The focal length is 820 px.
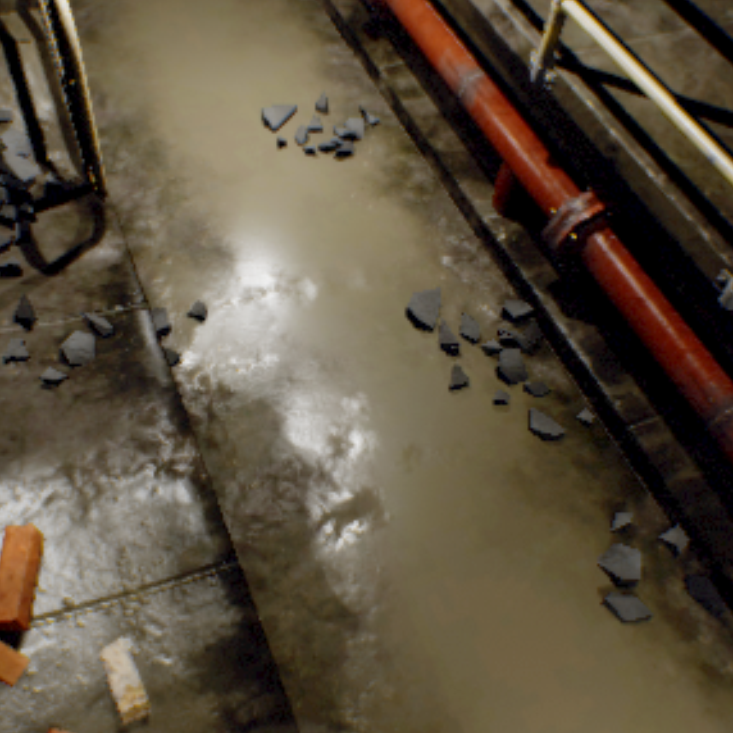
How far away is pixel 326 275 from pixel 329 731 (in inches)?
79.2

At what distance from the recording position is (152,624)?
8.87ft

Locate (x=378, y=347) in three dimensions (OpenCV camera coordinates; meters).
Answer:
(0.04, -0.08, 3.66)

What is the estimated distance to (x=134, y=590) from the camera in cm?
276

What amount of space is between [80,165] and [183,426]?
158cm

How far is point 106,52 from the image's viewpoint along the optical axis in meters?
4.69

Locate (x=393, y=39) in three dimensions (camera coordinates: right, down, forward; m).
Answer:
(0.14, -1.90, 4.79)

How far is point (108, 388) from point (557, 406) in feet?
6.18

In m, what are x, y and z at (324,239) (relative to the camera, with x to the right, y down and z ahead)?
(-0.22, -0.62, 4.01)

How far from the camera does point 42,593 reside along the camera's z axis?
2671 millimetres

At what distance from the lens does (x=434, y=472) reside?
131 inches

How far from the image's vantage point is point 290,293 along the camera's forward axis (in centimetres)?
379

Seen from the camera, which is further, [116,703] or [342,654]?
[342,654]

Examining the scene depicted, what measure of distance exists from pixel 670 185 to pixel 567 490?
1.23 m

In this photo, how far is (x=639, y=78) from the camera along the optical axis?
2.86 meters

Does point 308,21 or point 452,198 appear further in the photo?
point 308,21

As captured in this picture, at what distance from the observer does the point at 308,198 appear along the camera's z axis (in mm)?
4160

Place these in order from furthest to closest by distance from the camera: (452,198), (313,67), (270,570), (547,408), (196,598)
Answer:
(313,67) > (452,198) > (547,408) > (270,570) > (196,598)

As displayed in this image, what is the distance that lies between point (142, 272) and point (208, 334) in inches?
19.0

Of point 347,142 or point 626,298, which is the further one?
point 347,142

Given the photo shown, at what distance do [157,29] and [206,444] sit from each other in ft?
9.50

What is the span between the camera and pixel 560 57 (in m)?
3.36

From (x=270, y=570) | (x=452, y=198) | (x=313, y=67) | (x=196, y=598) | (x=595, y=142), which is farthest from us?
(x=313, y=67)
